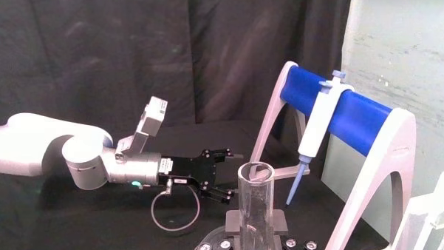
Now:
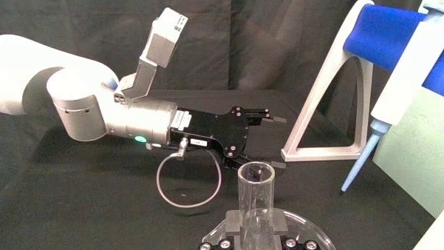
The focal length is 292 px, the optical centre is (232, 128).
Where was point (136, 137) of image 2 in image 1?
[132, 183]
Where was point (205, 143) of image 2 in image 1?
[185, 181]
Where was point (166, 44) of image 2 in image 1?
[156, 123]
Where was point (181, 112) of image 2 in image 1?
[164, 159]
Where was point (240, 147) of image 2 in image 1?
[211, 181]
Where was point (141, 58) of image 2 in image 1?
[137, 130]
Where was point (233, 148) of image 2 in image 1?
[206, 183]
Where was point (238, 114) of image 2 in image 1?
[207, 155]
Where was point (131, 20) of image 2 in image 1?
[107, 75]
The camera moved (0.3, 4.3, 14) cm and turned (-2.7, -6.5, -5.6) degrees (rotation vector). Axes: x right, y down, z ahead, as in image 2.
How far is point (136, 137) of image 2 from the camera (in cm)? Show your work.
In image 1: (132, 183)
Lens distortion: small
With the camera's turn undone = (132, 183) rotated by (2.7, 6.5, 5.6) degrees = (164, 159)
Parallax in x = 164 - 136 = 28 px
Pixels from centre = 164 - 232 = -68 px
Depth = (focal length × move right - pixels from centre × move ahead) / parallax = (292 × 0.3 - (-68) × 14) / 28 = (87.6 - (-952)) / 28 = 1039.6 / 28 = 37.1 cm
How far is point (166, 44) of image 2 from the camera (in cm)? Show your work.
In image 1: (156, 123)
Lens distortion: small
With the camera's turn undone = (156, 123) rotated by (2.7, 6.5, 5.6) degrees = (192, 104)
Parallax in y = 104 - 44 = 60 px
Pixels from centre = 104 - 128 = -24 px
Depth = (focal length × move down - pixels from centre × move ahead) / parallax = (292 × 4.3 - (-24) × 14) / 60 = (1255.6 - (-336)) / 60 = 1591.6 / 60 = 26.5 cm
